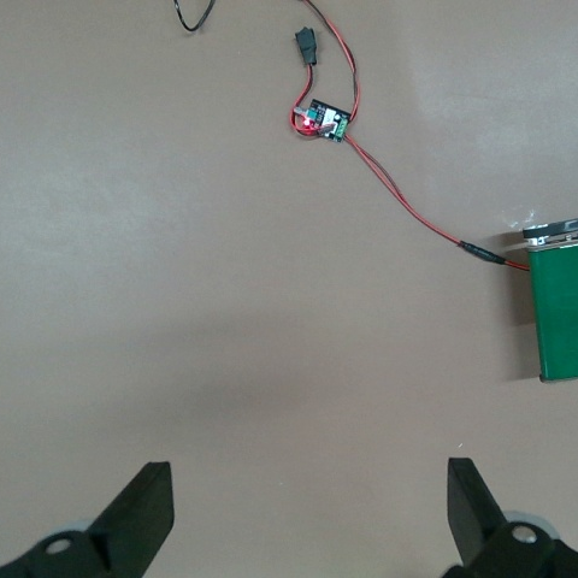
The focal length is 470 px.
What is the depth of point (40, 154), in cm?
57.4
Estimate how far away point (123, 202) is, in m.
0.581
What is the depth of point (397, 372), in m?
0.605
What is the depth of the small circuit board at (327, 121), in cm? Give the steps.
Actual size ≈ 4.9 cm
Edge pixels: (306, 112), (344, 128)
Size in the image = √((344 - 306)² + (128 - 112)²) = 41 px
Distance = focal length · actual size / size in the image = 470 · 4.9 / 41 = 56.2 cm
